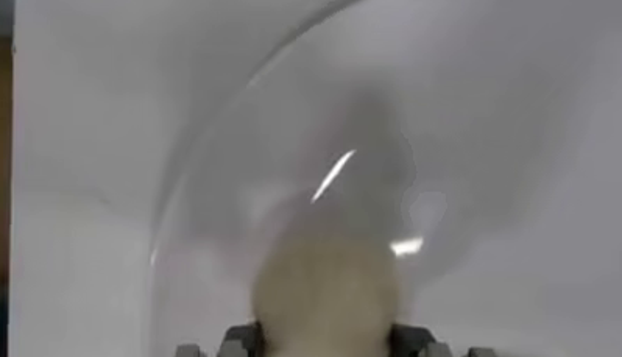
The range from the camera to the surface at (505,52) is 230mm.
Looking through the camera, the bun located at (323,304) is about 226mm away.
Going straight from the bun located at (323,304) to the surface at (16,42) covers 194mm.
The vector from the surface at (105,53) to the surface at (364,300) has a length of 169mm.
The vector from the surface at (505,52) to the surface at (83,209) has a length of 212mm.
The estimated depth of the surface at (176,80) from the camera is 247mm.
